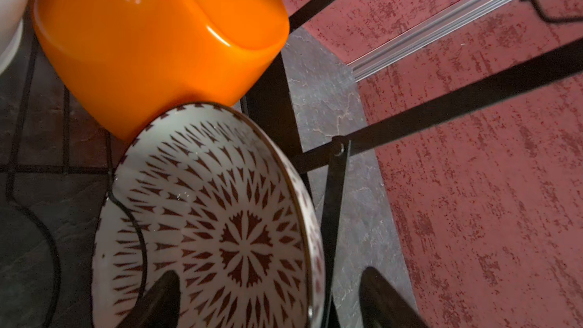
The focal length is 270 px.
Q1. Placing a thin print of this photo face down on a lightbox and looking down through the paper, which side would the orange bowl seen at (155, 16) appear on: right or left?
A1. Right

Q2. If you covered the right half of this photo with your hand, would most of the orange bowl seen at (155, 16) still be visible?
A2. Yes

